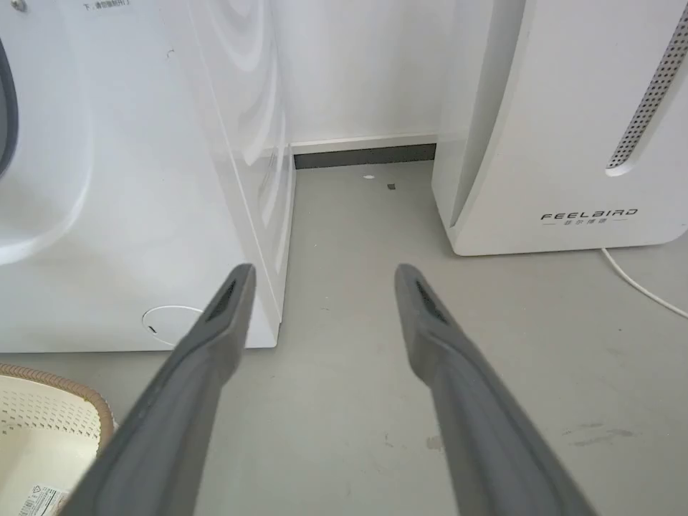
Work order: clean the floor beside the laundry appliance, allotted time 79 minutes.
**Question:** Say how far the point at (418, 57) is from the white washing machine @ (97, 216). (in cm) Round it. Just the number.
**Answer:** 65

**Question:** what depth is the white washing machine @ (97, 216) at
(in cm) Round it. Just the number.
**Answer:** 31

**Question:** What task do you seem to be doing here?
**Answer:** Possibly picking up debris from the floor

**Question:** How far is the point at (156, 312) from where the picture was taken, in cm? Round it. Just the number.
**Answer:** 43

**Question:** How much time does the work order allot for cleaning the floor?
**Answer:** 79 minutes

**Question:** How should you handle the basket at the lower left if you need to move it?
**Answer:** Grip it firmly by its rim and keep it upright so nothing inside spills.

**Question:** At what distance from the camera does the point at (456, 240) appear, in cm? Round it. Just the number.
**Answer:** 61

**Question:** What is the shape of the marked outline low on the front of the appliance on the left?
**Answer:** It is a rounded, oval-like outline.

